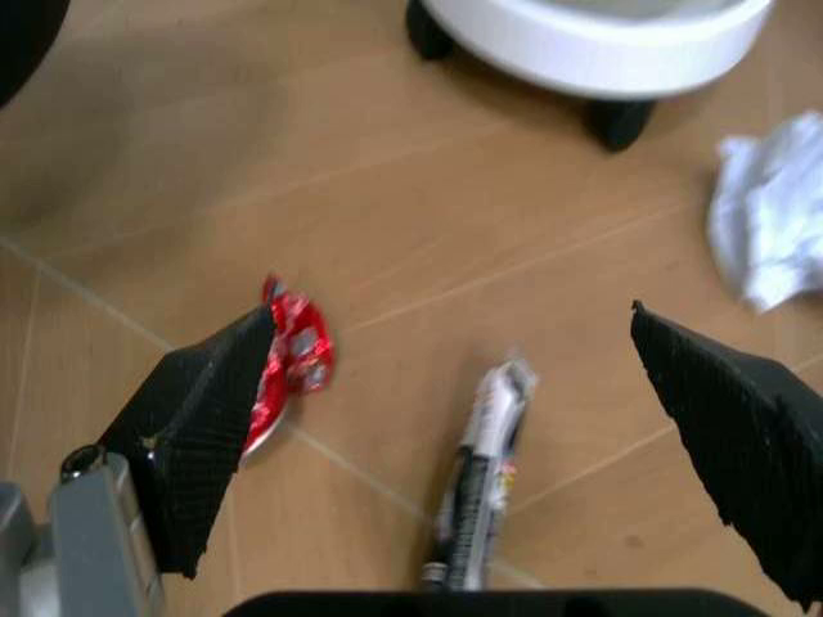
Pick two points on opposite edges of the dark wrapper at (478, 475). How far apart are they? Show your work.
Actual size ≈ 3.6 cm
Edges: (455, 469), (509, 483)
Size in the image = √((509 - 455)² + (483 - 469)²) = 56 px
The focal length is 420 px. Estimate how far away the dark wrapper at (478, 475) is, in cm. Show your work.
Depth = focal length × actual size / size in the image = 420 × 3.6 / 56 = 27.0 cm
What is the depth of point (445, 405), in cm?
32.2
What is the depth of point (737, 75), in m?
0.500
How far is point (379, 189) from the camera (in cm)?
41.7
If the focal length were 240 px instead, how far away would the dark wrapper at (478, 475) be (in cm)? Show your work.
Depth = focal length × actual size / size in the image = 240 × 3.6 / 56 = 15.4 cm
